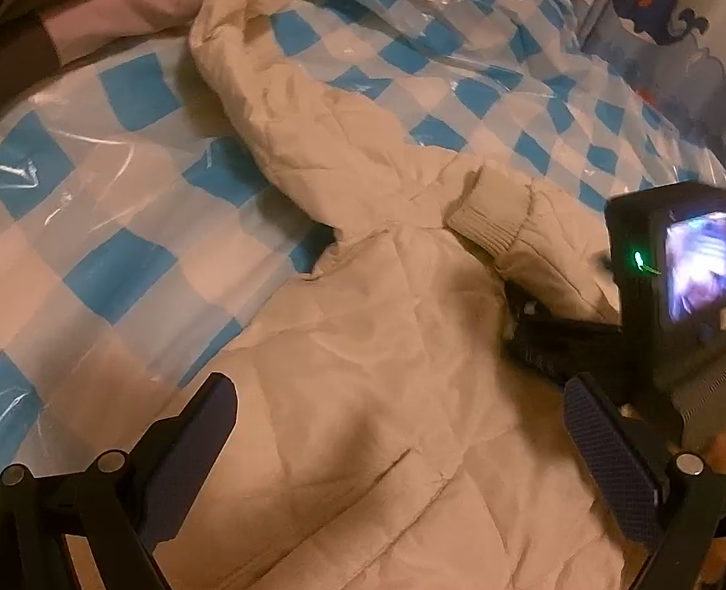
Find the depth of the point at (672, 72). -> Approx. 63.1 centimetres.
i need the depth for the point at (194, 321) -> Approx. 20.7 centimetres.
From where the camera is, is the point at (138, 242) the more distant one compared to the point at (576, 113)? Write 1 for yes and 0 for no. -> 0
